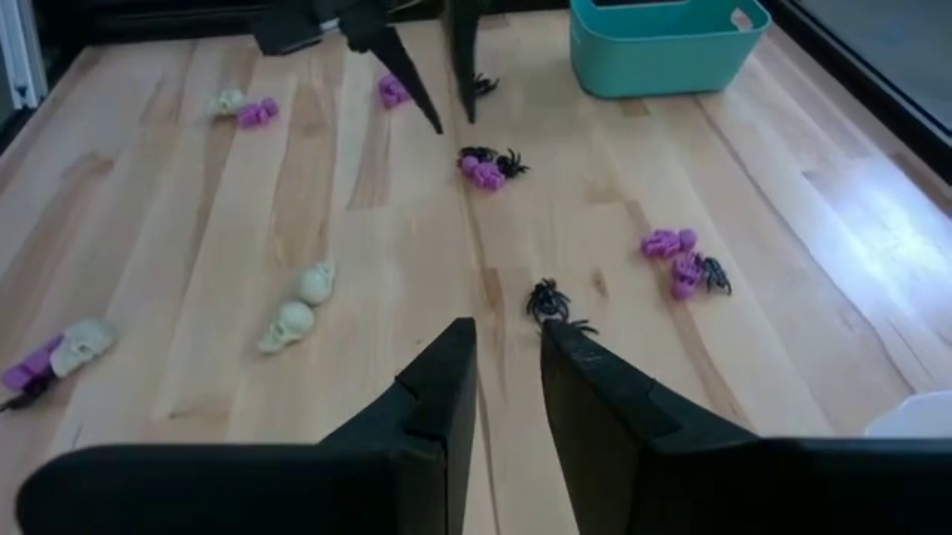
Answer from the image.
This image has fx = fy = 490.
Looking at the photo, should the gripper move up or down to increase its distance from the teal tray at pixel column 652, row 49?
Options: up | down
down
Would you say the teal tray at pixel column 652, row 49 sits to the right of the claw?
Options: No | Yes
Yes
Which way along the left-right axis of the frame is the tiny black spider at pixel column 716, row 275 from the hand?
Options: right | left
right
Assuming the teal tray at pixel column 652, row 49 stays put, should the tiny black spider at pixel column 716, row 275 be carried down or up in the picture to reach it?
Options: down | up
up
